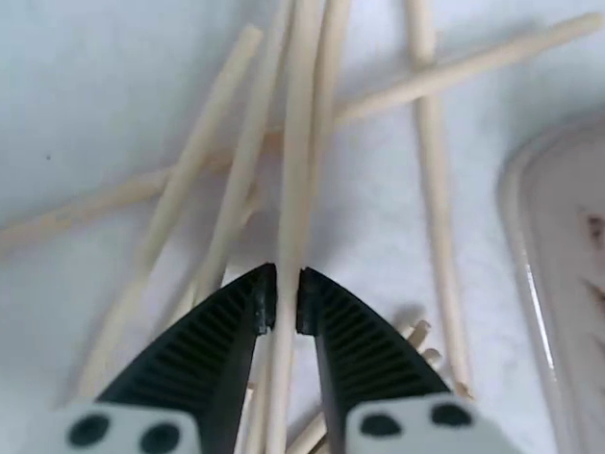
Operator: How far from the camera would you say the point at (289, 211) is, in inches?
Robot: 4.8 inches.
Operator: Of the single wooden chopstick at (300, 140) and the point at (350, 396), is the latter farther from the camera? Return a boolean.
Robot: False
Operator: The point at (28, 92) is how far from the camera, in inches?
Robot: 4.4 inches.
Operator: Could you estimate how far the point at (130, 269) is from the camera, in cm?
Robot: 12.9 centimetres.
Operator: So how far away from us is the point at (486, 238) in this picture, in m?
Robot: 0.123 metres.
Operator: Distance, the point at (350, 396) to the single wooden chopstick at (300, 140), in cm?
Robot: 6.5 centimetres.
